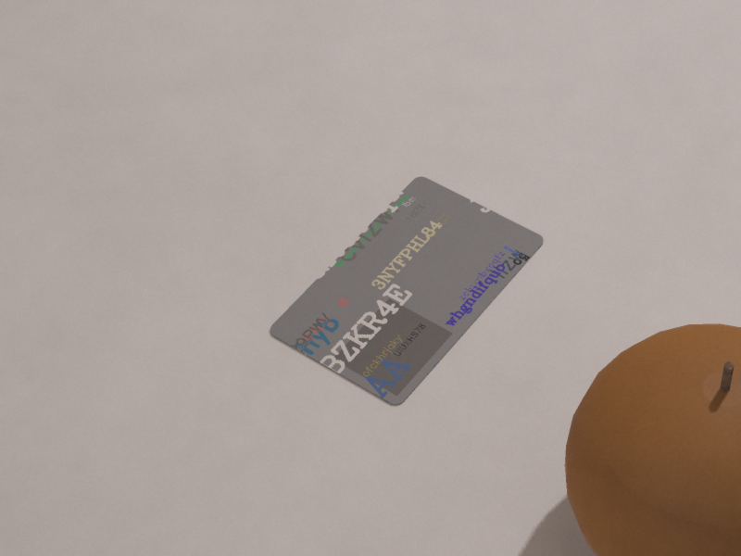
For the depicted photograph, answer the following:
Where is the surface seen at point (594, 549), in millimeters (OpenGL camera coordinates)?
(62, -75, -458)

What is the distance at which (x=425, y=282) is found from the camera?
55.9 cm

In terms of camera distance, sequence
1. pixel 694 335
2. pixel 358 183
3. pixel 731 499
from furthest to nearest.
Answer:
pixel 358 183 → pixel 694 335 → pixel 731 499

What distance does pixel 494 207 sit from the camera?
0.58 meters

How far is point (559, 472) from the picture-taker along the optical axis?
1.669ft

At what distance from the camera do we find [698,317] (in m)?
0.54

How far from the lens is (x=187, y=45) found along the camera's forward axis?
0.64m

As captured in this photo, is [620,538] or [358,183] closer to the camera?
[620,538]

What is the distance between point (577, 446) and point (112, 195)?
0.715ft

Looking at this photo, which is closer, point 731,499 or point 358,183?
point 731,499

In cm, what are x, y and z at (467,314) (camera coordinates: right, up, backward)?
(3.2, -1.2, -54.9)

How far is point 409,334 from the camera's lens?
1.788 feet

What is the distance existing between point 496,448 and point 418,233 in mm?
92

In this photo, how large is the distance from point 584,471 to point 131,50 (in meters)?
0.28

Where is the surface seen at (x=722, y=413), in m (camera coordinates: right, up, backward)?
(0.091, -0.035, -0.430)

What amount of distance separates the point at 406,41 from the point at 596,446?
0.790 feet

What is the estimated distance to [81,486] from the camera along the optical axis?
1.688 ft

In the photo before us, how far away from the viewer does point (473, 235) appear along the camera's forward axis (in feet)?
1.87

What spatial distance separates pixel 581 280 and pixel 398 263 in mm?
62

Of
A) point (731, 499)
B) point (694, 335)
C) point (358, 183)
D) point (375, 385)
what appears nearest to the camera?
point (731, 499)

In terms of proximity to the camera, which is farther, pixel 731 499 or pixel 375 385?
pixel 375 385

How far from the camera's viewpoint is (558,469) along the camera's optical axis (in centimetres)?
50.9

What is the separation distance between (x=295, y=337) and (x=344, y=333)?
0.02 m
